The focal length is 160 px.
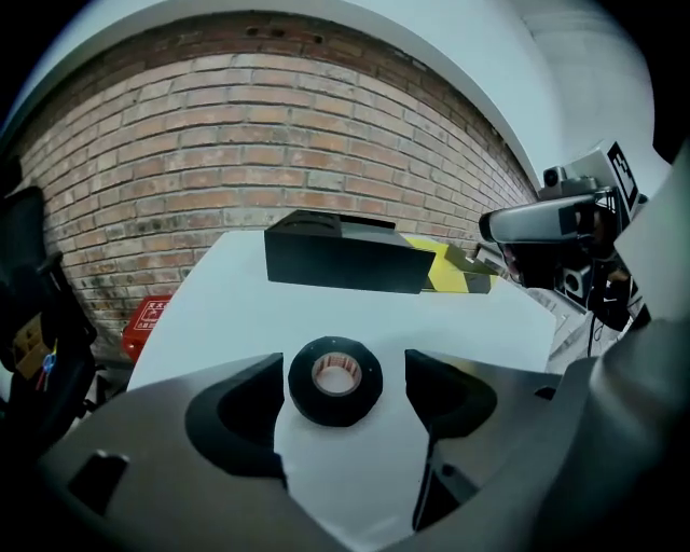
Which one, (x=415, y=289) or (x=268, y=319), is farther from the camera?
(x=415, y=289)

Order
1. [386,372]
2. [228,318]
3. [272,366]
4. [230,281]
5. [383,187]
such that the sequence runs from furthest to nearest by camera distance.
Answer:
[383,187]
[230,281]
[228,318]
[386,372]
[272,366]

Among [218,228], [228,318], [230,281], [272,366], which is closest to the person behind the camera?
[272,366]

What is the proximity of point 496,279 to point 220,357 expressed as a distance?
476 millimetres

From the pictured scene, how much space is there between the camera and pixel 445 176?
22.88 inches

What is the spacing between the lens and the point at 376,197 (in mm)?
533

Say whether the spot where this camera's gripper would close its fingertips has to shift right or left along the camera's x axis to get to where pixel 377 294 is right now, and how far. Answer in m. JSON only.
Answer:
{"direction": "right", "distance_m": 0.042}

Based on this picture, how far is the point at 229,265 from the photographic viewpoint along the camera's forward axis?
0.255 metres

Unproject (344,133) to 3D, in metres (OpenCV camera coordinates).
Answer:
(-0.003, -0.419, 0.391)

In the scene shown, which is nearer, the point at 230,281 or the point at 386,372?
the point at 386,372

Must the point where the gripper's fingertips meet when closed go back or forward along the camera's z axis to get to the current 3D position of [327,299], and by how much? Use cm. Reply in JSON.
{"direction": "forward", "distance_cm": 11.0}

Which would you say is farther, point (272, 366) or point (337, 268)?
point (337, 268)

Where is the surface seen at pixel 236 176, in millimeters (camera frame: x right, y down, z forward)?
(-294, -267, 352)

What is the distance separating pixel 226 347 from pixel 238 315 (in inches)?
1.78

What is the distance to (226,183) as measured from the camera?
351 mm

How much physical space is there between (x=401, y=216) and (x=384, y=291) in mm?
467

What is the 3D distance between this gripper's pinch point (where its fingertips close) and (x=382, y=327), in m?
0.087

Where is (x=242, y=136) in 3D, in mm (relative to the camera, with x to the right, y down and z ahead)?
(-270, -362, 305)

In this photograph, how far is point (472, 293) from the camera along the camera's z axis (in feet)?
0.944

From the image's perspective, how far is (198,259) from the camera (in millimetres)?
411

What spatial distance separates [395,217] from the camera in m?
0.598

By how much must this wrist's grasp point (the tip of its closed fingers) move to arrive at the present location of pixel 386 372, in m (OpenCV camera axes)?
(0.030, 0.038, 0.026)

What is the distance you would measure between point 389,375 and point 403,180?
2.033 ft

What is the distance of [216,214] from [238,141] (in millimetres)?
208

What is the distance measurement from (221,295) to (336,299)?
0.159 meters

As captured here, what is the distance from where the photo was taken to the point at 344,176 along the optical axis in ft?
1.510

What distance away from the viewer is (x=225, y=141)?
0.294m
